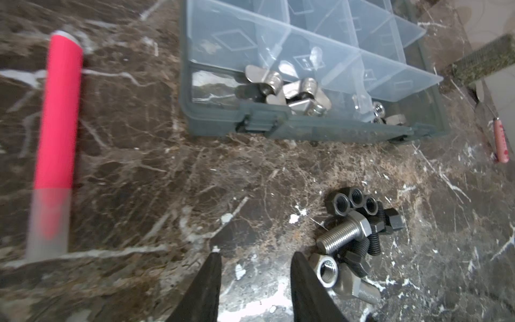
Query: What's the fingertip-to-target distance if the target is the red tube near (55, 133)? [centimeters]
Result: 13.6cm
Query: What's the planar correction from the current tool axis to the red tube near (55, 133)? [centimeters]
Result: 11.8cm to the left / 5.2cm up
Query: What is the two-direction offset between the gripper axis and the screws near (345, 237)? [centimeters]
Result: 8.3cm to the right / 4.5cm down
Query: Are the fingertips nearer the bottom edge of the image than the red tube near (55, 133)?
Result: yes
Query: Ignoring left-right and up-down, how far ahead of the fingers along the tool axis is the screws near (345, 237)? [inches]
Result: 2.2in
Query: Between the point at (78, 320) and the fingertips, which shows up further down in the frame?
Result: the point at (78, 320)
